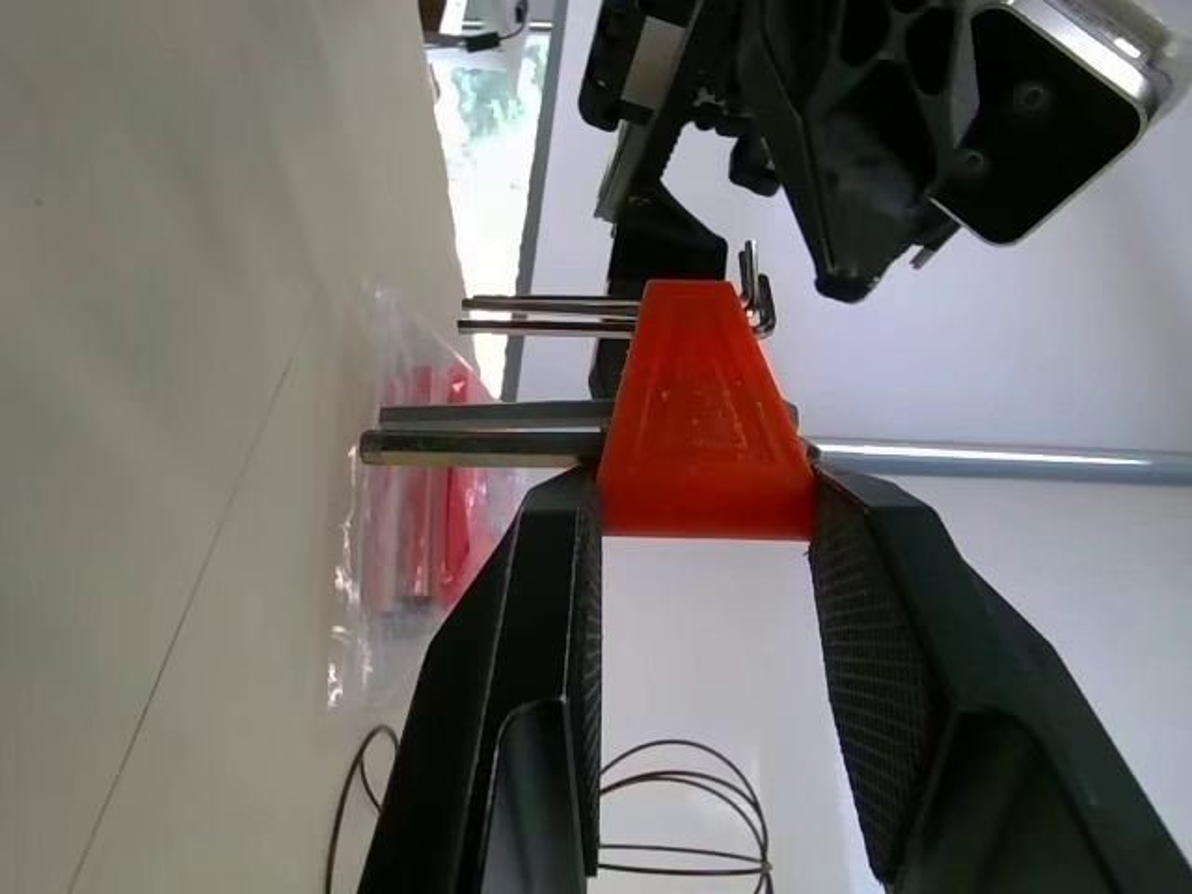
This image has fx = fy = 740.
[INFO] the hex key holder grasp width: 2.4 cm
